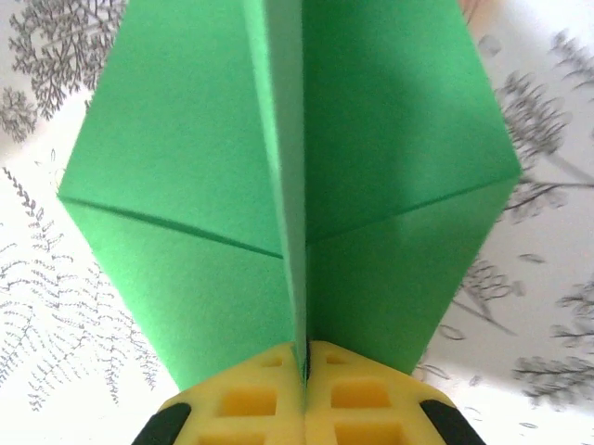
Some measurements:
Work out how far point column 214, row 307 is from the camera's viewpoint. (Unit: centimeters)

9 cm

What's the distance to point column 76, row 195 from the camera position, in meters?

0.08 m

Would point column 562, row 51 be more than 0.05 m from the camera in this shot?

yep

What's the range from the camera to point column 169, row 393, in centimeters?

13 cm

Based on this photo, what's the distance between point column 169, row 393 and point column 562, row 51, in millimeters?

150 mm

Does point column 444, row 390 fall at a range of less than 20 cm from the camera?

yep

